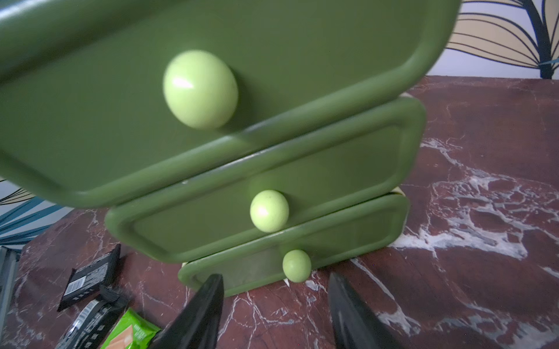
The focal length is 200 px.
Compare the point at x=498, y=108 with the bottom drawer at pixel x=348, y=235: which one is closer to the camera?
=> The bottom drawer at pixel x=348, y=235 is in front.
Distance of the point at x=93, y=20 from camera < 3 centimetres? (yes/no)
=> No.
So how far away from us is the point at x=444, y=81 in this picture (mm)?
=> Somewhere near 331 millimetres.
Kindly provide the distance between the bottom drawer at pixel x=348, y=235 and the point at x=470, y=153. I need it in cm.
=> That's roughly 19.7 centimetres.
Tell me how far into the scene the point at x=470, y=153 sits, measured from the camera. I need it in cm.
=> It's roughly 23.0 centimetres from the lens.
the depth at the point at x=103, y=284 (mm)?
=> The point at x=103, y=284 sits about 252 millimetres away.
